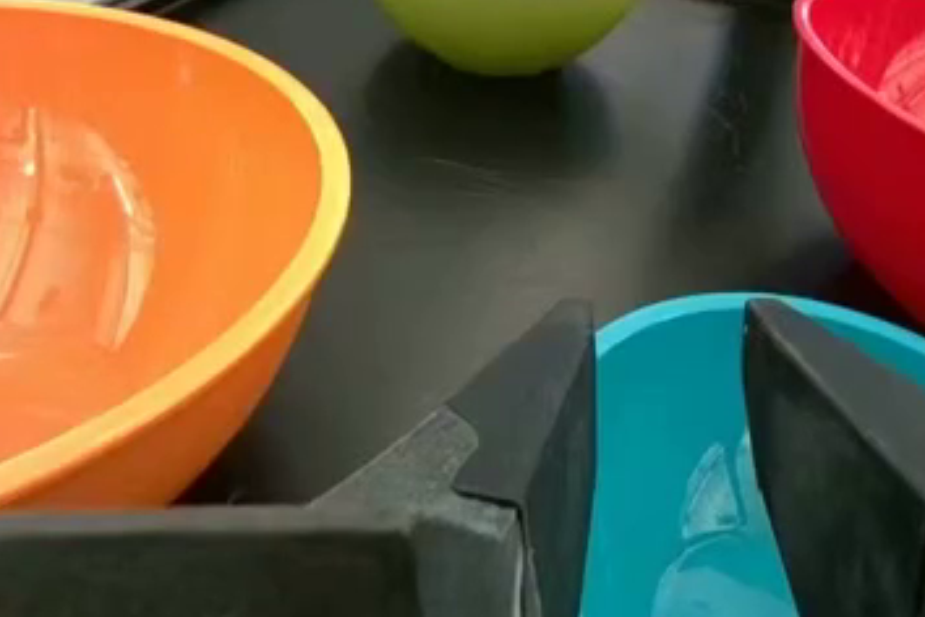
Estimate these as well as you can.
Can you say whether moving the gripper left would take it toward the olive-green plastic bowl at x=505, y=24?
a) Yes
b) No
a
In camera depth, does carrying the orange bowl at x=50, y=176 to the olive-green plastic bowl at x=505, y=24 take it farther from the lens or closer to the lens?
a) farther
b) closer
a
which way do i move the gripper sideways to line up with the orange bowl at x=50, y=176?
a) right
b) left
b
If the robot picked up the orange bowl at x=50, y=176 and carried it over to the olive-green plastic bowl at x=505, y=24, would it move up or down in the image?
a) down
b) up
b
